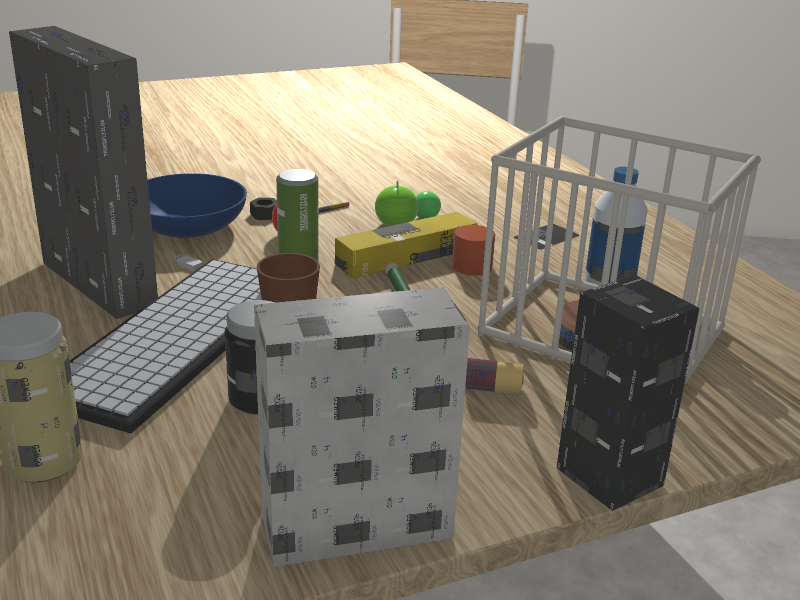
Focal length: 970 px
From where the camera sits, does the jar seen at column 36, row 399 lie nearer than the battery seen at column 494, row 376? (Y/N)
Y.
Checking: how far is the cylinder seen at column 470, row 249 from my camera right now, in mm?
1279 millimeters.
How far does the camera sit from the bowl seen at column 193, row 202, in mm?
1453 millimeters.
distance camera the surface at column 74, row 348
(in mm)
1095 millimeters.
